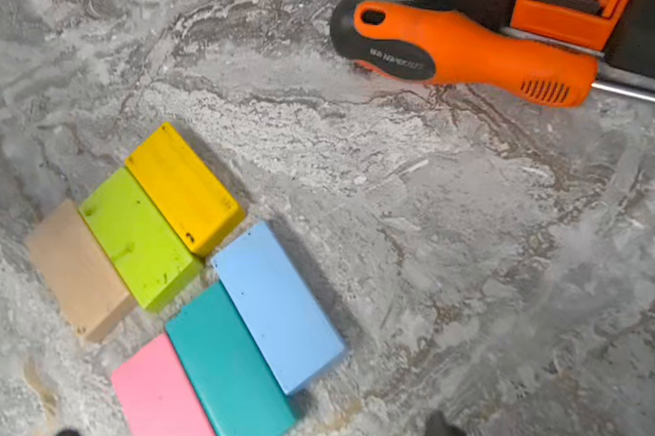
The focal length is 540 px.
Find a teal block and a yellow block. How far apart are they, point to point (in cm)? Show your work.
Teal block: at (229, 372), depth ≈ 21.2 cm
Yellow block: at (186, 190), depth ≈ 24.8 cm
Offset across the image ≈ 6.9 cm
Depth offset = 24.8 - 21.2 = 3.6 cm
Distance = √(offset across the image² + depth offset²) = √(6.9² + 3.6²) = 7.8 cm
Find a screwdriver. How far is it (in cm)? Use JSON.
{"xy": [420, 44], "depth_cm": 22.6}
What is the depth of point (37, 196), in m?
0.28
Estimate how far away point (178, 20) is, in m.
0.31
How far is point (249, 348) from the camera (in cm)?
21.4
